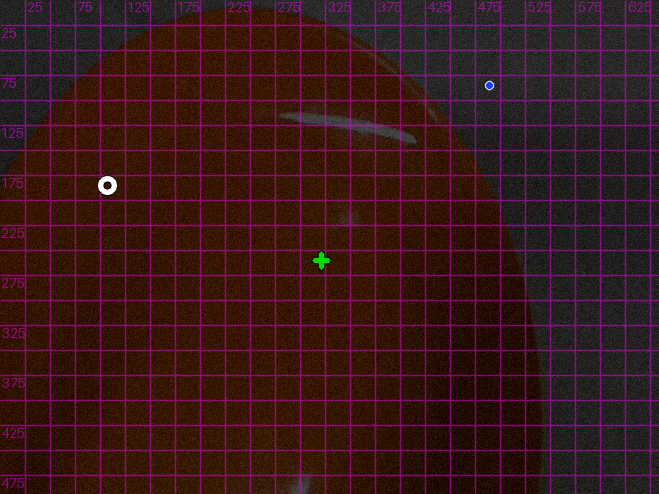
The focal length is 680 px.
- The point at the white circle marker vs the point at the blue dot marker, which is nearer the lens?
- the point at the white circle marker
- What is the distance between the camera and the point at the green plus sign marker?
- ~16.1 cm
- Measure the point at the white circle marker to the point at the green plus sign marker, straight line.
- ~5.6 cm
